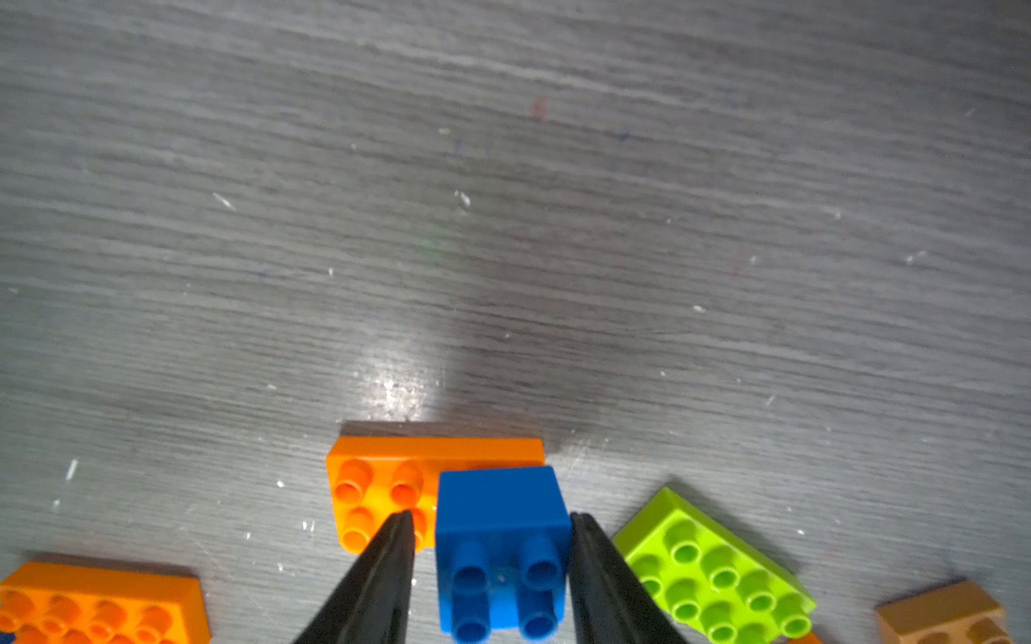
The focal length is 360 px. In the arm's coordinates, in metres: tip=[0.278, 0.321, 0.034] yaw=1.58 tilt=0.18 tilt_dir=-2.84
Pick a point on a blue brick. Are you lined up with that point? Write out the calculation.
Blue brick: at (496, 496)
Where the gripper would land: (503, 529)
Gap right in the image ≈ -0.001 m
Gap up in the image ≈ 0.010 m
Image right, in the arm's axes = (cos(yaw), sin(yaw)) = (cos(1.58), sin(1.58)) = (-0.009, 1.000)
Image up, in the arm's axes = (-sin(yaw), cos(yaw)) = (-1.000, -0.009)
Move = gap right · image right + gap up · image up = -0.001 · (-0.009, 1.000) + 0.010 · (-1.000, -0.009) = (-0.010, -0.001) m
Goal = tip + move = (0.278, 0.321) + (-0.010, -0.001) = (0.268, 0.320) m
Distance to move = √((-0.010)² + (-0.001)²) = 0.010 m
Lined up (within 0.02 m)? 0.010 < 0.02, so yes
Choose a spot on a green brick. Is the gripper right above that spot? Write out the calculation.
Green brick: at (714, 562)
Where the gripper would land: (503, 529)
Gap right in the image ≈ 0.063 m
Gap up in the image ≈ -0.019 m
Image right, in the arm's axes = (cos(yaw), sin(yaw)) = (cos(1.58), sin(1.58)) = (-0.009, 1.000)
Image up, in the arm's axes = (-sin(yaw), cos(yaw)) = (-1.000, -0.009)
Move = gap right · image right + gap up · image up = 0.063 · (-0.009, 1.000) + (-0.019) · (-1.000, -0.009) = (0.018, 0.063) m
Goal = tip + move = (0.278, 0.321) + (0.018, 0.063) = (0.296, 0.384) m
Distance to move = √(0.018² + 0.063²) = 0.066 m
Lined up (within 0.02 m)? 0.066 ≥ 0.02, so no
